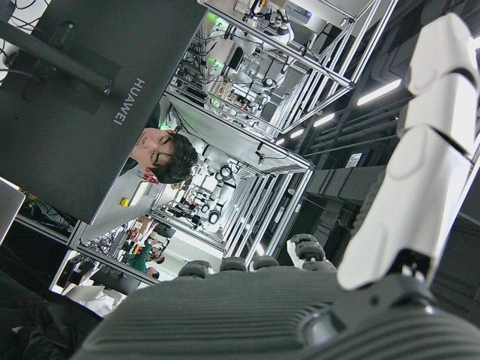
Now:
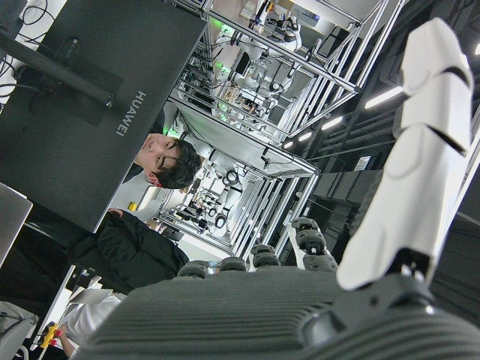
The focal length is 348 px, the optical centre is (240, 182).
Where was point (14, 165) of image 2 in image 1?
[7, 154]
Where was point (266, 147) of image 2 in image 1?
[261, 142]
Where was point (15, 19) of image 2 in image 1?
[7, 2]
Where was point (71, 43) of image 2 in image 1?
[66, 28]
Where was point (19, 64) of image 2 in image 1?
[12, 49]
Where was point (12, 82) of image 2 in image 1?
[4, 68]
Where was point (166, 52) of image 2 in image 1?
[166, 38]
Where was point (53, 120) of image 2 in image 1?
[48, 108]
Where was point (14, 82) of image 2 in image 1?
[6, 68]
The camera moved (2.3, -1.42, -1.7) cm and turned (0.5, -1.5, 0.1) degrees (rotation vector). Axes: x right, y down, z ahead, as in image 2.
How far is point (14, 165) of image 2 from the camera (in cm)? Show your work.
Same point in image 1: (7, 154)
Lens distortion: small
Corrected for the turn = (7, 154) rotated by (-0.5, 1.5, -0.1) degrees = (20, 158)
Shift in y = 158 − 165 = -7 px, too small to triangulate
Depth ≈ 76.7 cm
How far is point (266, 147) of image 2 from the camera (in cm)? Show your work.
Same point in image 1: (261, 142)
Lens distortion: small
Corrected for the turn = (261, 142) rotated by (-0.5, 1.5, -0.1) degrees = (270, 145)
Shift in x = 270 − 266 = 4 px, too small to triangulate
Depth ≈ 234.1 cm
